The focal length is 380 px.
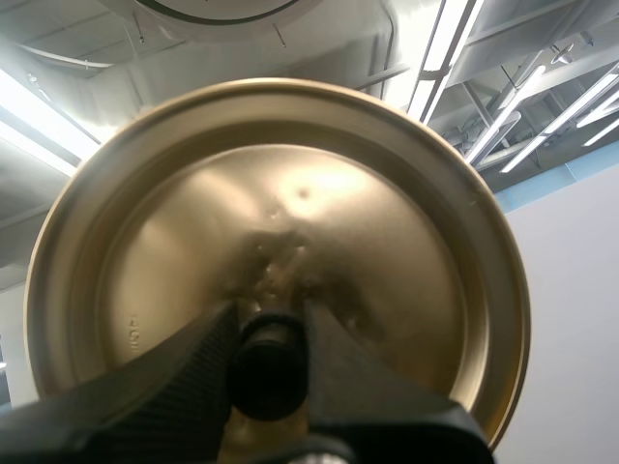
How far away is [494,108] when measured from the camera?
4.507m

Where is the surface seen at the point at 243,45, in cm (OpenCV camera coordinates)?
(-40.0, -101.5, 204.7)

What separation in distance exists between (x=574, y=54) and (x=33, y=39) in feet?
12.864

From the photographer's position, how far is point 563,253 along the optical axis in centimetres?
53.6

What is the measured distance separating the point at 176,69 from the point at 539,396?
2336mm

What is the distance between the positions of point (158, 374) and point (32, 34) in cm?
303.3

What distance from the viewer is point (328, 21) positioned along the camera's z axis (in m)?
1.983

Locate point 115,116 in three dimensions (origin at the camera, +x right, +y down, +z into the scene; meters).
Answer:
(-1.209, -0.691, 2.247)

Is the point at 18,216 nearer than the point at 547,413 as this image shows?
No

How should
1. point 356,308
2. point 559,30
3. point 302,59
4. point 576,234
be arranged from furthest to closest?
point 559,30
point 302,59
point 576,234
point 356,308

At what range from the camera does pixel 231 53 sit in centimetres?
208.5

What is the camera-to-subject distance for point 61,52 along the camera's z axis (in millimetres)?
2245

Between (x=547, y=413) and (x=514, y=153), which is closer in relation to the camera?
(x=547, y=413)

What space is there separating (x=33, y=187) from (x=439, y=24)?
2.620m

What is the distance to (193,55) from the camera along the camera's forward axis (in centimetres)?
208.5

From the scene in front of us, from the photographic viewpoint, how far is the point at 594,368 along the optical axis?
1.633ft

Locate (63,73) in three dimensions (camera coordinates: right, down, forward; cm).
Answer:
(-153.9, -95.7, 226.3)

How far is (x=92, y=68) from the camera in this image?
226.6 centimetres

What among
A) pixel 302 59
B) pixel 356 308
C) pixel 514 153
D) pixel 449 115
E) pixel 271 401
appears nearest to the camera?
pixel 271 401

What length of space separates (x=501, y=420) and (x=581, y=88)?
5129 millimetres

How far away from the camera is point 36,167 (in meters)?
2.275

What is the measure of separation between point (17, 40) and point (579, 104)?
4.925 metres

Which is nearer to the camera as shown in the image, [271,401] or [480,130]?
[271,401]
